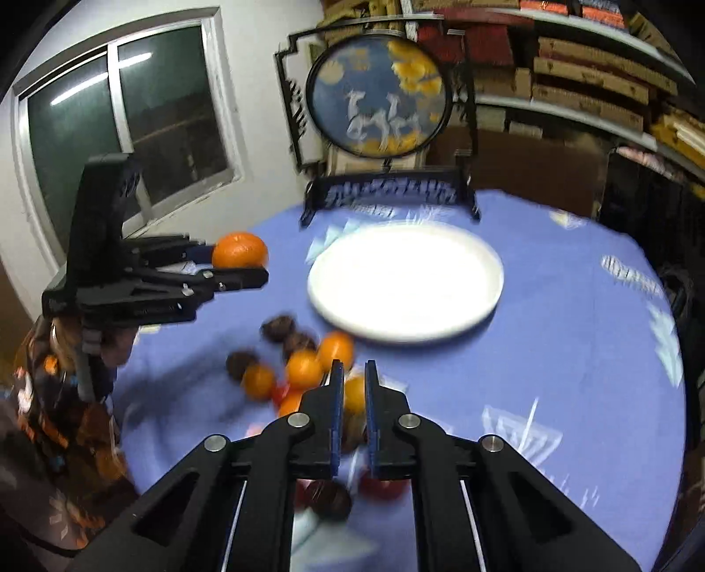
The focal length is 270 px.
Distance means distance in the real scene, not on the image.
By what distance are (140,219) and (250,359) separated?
1253 mm

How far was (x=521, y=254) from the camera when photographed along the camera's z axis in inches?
15.38

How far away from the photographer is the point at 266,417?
0.779 feet

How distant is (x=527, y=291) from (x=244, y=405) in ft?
1.250

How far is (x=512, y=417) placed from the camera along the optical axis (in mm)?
200

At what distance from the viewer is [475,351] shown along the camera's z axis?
26.7 cm

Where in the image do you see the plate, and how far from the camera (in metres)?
[463, 326], 0.251 metres

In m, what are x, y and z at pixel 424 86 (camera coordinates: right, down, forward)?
(0.139, -0.422, 0.401)

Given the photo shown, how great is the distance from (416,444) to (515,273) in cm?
37.3

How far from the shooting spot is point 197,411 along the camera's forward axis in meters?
0.245

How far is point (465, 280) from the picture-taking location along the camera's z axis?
13.59 inches

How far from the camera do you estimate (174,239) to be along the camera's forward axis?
20.5 centimetres

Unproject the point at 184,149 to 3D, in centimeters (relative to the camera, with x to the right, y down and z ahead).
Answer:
(-87.3, -77.7, 104.0)

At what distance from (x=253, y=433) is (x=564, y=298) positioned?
41.5 centimetres

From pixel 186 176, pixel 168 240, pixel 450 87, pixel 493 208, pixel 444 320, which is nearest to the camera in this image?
pixel 168 240

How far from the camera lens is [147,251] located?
6.72 inches

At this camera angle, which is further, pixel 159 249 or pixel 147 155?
pixel 147 155

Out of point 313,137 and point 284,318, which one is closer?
point 284,318
